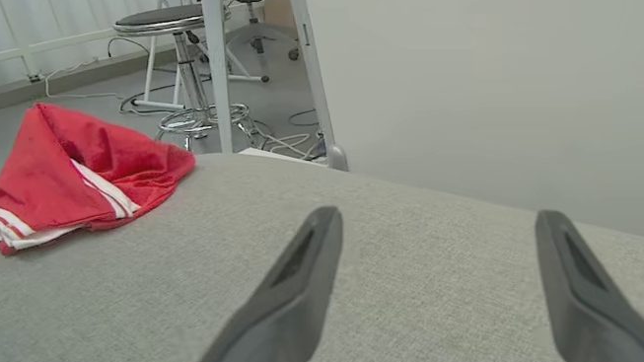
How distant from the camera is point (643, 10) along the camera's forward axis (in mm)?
408

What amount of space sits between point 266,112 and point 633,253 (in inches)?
69.01

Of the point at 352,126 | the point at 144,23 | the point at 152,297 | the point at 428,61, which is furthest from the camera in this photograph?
the point at 144,23

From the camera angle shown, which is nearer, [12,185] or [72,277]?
[72,277]

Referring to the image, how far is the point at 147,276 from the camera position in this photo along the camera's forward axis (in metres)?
0.371

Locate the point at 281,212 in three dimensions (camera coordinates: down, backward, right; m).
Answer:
(0.027, -0.424, -0.032)

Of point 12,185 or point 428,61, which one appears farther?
point 428,61

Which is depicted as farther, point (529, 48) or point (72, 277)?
point (529, 48)

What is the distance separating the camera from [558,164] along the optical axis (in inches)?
21.49

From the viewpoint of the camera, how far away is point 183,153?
55.3 cm

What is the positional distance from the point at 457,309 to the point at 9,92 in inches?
120.99

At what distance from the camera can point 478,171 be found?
0.645 metres

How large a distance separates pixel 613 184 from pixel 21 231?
572 mm

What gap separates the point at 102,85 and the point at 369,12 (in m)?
2.607

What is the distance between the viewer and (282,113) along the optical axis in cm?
192.3

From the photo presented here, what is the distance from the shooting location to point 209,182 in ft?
1.701

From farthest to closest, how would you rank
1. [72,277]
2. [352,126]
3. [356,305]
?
[352,126] > [72,277] > [356,305]

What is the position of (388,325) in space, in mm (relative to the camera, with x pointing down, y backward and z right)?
(81, -269, 37)

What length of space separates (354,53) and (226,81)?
61.4 cm

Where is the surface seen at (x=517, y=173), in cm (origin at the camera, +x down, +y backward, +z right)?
(-1.0, -59.7, 25.2)

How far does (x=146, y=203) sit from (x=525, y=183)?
0.435m

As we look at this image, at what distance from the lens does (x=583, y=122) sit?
0.501 meters

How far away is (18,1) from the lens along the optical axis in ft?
9.203
